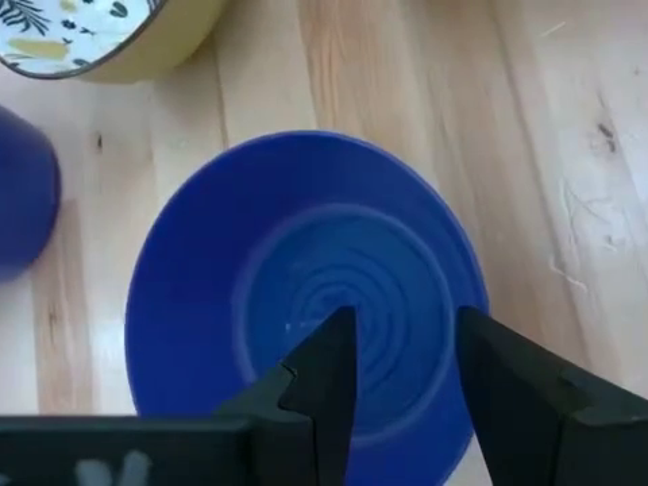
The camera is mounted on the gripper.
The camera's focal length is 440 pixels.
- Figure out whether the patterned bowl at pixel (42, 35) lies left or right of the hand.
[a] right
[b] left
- b
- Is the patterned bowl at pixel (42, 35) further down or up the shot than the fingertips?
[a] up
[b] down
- a
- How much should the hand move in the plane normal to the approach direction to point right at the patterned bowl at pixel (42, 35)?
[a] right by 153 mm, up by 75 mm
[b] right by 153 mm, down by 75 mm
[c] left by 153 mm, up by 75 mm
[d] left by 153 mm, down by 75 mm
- c
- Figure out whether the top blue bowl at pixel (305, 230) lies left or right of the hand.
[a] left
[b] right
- a
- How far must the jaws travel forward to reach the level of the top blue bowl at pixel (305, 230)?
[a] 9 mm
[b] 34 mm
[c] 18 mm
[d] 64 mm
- d
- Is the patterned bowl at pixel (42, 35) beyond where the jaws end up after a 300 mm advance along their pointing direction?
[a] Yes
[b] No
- b
